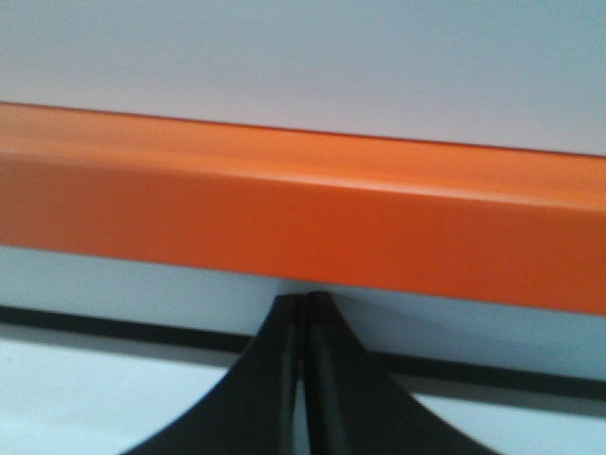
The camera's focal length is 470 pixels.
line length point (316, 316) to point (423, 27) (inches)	2.5
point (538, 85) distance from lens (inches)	3.6
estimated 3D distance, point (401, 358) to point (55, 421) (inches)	3.9
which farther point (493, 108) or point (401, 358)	point (401, 358)
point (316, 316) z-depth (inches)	4.0
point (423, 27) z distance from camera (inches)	3.7
